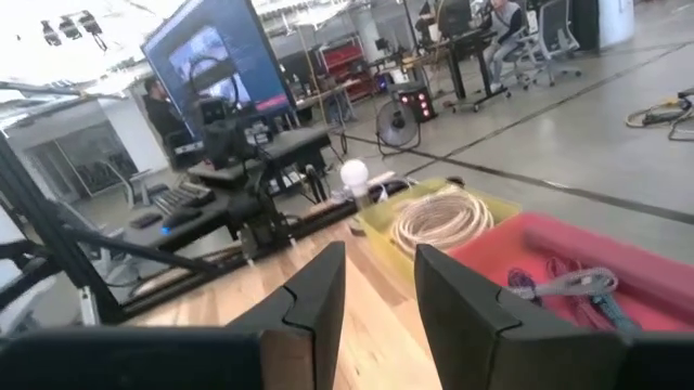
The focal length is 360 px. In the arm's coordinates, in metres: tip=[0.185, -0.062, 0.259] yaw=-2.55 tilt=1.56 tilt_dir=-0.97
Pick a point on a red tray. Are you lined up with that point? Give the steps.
Red tray: pixel (654, 296)
Spot straight below the gripper: below the picture
Offset right in the picture ~ 0.237 m
Offset up in the picture ~ 0.212 m
Picture right, in the arm's axes = (cos(yaw), sin(yaw)) = (cos(-2.55), sin(-2.55)) = (-0.830, -0.558)
Picture up, in the arm's axes = (-sin(yaw), cos(yaw)) = (0.558, -0.830)
Move = offset right * picture right + offset up * picture up = 0.237 * (-0.830, -0.558) + 0.212 * (0.558, -0.830) = (-0.078, -0.308) m
Goal = tip + move = (0.185, -0.062) + (-0.078, -0.308) = (0.107, -0.370) m
Distance to move = sqrt((-0.078)**2 + (-0.308)**2) = 0.318 m
Lined up (within 0.02 m)? 0.318 >= 0.02, so no
